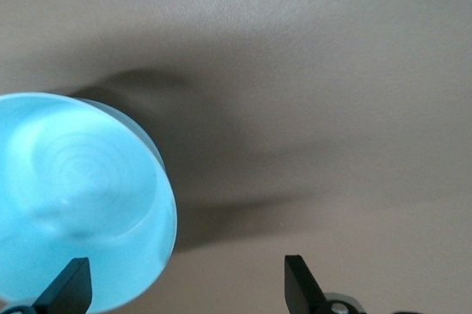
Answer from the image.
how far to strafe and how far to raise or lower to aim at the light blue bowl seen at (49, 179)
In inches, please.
3.4 in to the left and 1.4 in up, roughly.
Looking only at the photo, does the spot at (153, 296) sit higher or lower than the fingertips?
In the photo, the spot at (153, 296) appears lower than the fingertips.
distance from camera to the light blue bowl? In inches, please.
Its depth is about 7.8 in.
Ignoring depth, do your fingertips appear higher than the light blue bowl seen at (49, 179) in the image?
No.
